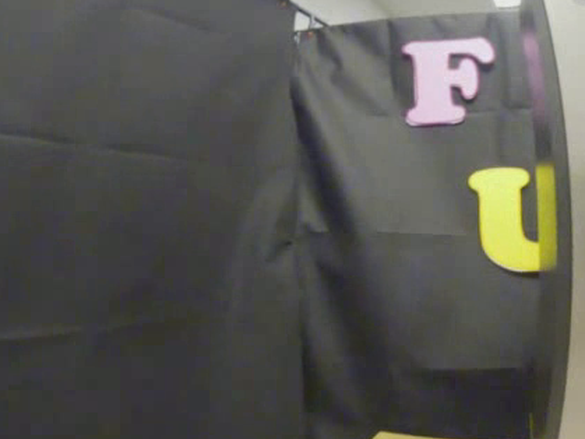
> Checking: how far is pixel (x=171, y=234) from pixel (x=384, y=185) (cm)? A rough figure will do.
69 cm
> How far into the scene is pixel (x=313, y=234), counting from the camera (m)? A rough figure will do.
1.34 m
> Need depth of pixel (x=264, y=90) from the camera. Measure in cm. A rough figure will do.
128 cm
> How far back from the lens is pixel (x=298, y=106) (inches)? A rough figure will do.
57 in
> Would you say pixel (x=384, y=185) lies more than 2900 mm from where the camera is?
No
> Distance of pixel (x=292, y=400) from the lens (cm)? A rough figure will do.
121 cm
